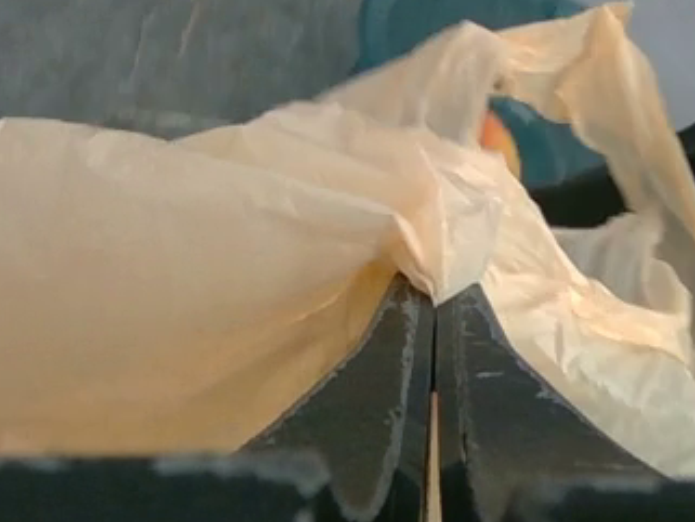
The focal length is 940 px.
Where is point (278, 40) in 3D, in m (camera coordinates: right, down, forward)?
(-0.041, -0.136, 0.572)

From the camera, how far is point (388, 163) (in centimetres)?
14.5

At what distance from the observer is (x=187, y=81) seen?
523 mm

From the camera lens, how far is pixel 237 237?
154 mm

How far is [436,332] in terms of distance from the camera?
11.5cm

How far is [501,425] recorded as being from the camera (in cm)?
8.5

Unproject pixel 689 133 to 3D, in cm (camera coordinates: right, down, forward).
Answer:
(13.3, -4.9, 34.9)

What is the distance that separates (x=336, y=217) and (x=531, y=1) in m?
0.50

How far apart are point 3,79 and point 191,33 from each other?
11.4 cm

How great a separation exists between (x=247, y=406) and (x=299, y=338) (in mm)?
14

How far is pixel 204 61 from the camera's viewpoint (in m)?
0.54

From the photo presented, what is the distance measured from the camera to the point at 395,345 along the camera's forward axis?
0.355 ft

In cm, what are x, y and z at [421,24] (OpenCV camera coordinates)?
(4.4, -14.0, 54.3)

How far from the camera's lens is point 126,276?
0.534 feet

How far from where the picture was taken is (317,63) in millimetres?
582

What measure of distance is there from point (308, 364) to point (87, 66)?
1.247 ft
